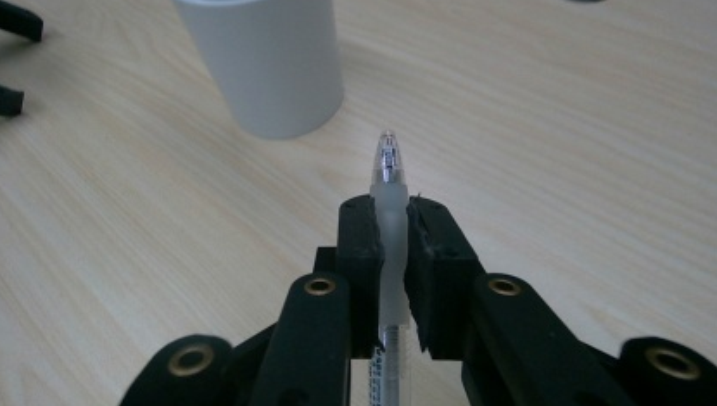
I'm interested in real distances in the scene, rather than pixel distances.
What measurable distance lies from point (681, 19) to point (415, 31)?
0.200 meters

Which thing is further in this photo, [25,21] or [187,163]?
[25,21]

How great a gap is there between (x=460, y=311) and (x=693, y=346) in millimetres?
168

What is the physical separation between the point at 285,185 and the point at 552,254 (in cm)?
15.5

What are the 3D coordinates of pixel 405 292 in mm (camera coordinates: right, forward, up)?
(12, 95, -23)

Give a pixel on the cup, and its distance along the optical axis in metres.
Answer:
(260, 64), 0.196 metres

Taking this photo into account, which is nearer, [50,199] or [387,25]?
[50,199]

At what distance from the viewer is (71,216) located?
0.756ft

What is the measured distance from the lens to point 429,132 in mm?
245

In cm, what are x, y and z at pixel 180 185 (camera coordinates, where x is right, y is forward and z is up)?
(-11.3, 23.7, 1.1)

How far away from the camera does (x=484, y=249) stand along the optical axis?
7.92 inches

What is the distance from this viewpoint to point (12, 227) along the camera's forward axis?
23.0 cm

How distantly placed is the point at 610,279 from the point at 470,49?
7.34 inches

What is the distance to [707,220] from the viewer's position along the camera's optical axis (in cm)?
20.1

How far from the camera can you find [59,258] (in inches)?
8.50

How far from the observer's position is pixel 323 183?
23.0 cm

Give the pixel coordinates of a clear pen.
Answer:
(387, 171)

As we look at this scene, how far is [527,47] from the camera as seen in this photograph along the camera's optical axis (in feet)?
0.920

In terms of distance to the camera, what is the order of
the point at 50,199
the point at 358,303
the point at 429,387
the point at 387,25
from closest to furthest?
the point at 358,303
the point at 429,387
the point at 50,199
the point at 387,25
